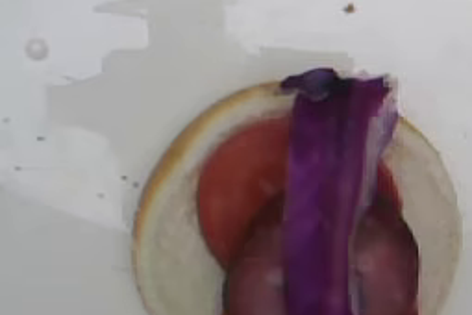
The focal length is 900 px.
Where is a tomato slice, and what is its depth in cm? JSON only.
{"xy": [241, 178], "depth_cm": 23.8}
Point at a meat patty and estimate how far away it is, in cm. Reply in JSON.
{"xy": [385, 262], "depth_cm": 23.0}
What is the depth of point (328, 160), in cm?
22.0
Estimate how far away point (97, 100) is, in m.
0.251
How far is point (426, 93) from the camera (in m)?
0.263
